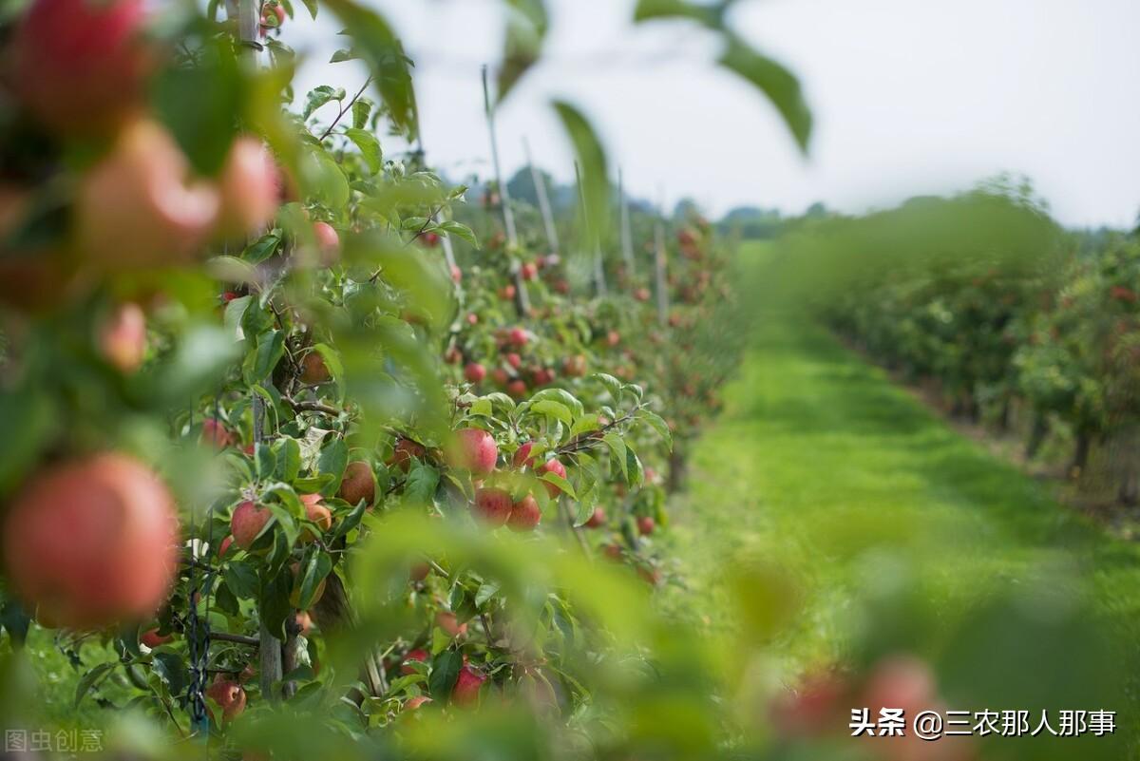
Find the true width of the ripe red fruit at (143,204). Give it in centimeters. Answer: Just about 7.1 centimeters.
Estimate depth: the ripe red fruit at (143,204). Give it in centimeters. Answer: Roughly 71.3 centimeters.
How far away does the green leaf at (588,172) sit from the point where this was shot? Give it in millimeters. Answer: Roughly 843 millimeters.
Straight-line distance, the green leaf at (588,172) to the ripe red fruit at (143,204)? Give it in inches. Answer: The distance is about 10.3 inches.
